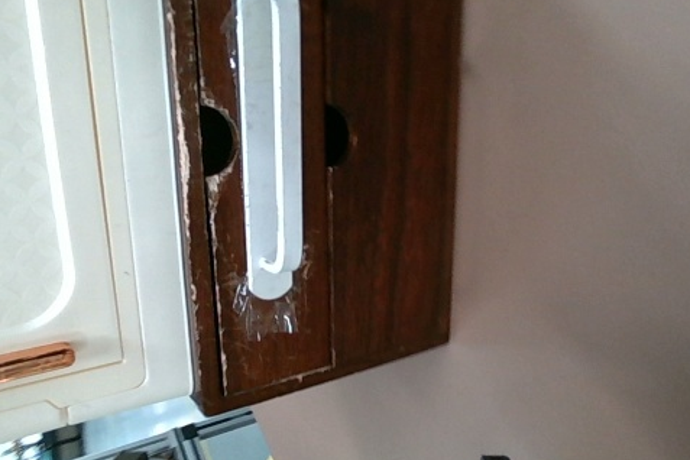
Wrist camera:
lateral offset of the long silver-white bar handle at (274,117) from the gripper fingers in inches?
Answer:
1.2 left
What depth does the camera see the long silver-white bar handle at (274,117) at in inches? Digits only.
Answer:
12.8
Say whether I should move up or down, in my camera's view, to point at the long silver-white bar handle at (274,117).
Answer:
up
